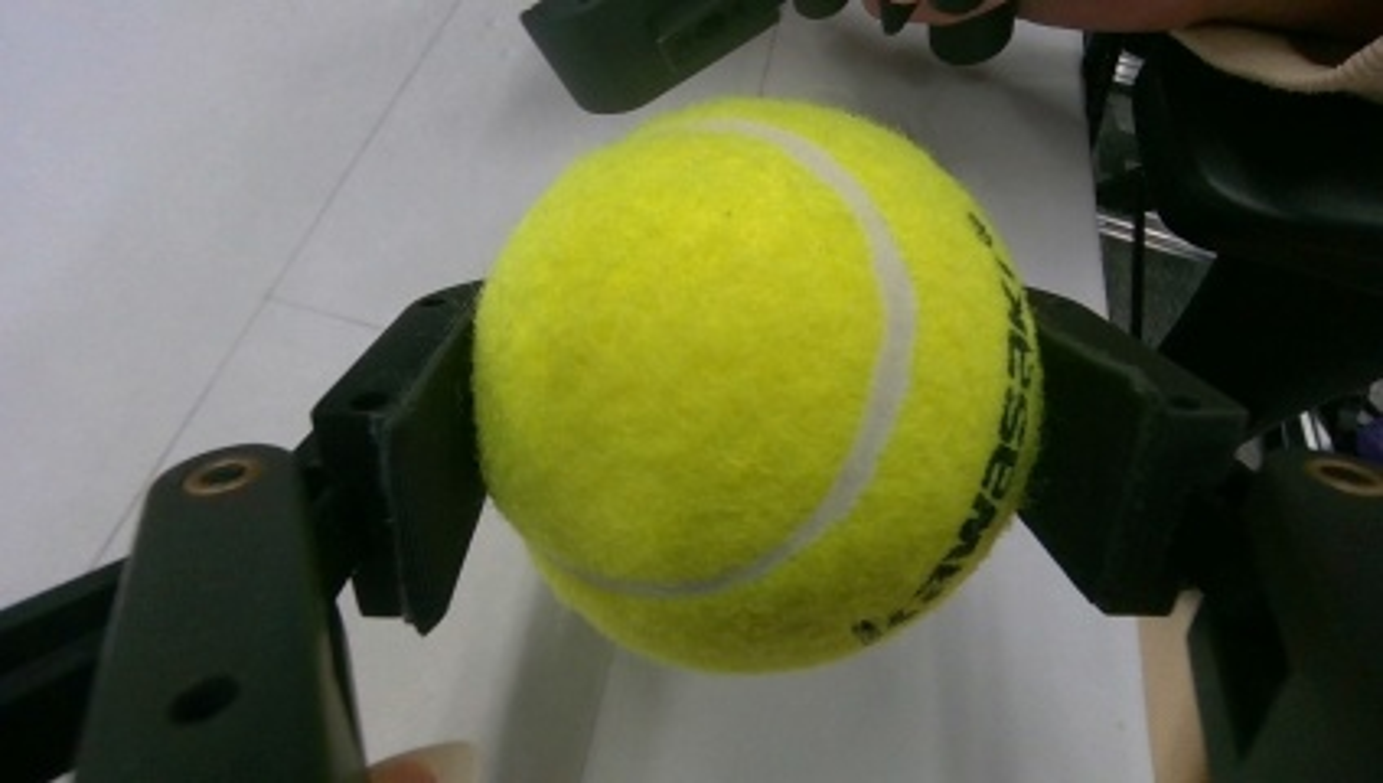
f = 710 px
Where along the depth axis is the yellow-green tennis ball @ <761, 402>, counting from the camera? 68 mm.
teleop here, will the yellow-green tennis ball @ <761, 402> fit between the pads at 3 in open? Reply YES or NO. YES.
